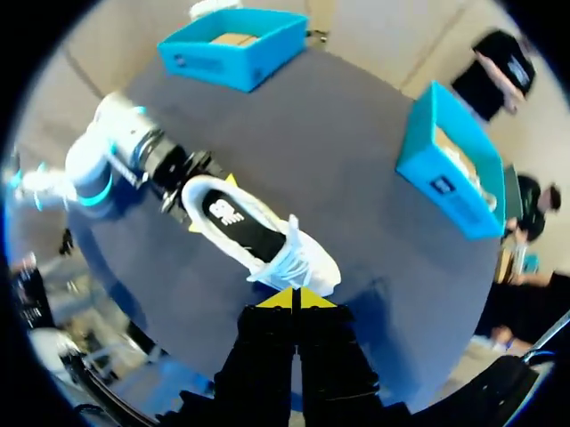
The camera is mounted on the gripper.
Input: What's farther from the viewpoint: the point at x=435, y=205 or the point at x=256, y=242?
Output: point at x=435, y=205
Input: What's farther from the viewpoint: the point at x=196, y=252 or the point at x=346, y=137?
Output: point at x=346, y=137
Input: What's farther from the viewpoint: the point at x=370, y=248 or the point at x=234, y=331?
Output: point at x=370, y=248
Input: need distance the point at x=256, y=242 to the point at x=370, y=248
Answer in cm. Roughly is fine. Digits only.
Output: 23
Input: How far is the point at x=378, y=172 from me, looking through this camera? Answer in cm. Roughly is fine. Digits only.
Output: 39
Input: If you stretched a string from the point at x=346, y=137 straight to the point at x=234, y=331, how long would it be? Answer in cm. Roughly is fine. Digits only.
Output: 48
